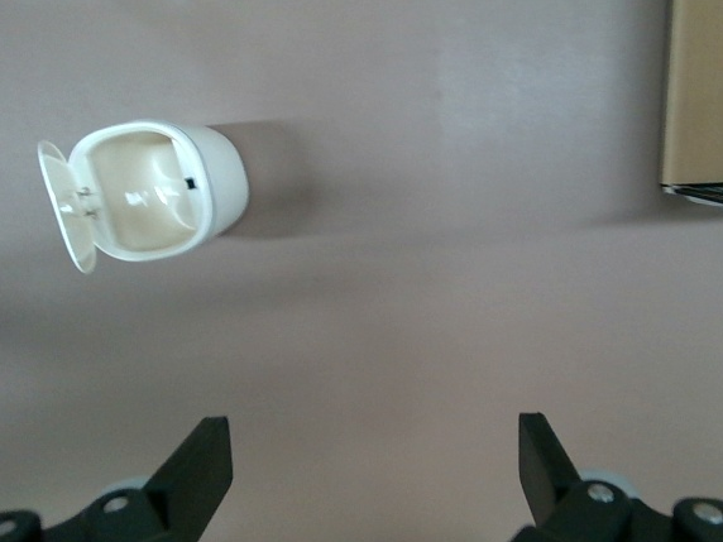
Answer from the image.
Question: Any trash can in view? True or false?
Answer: True

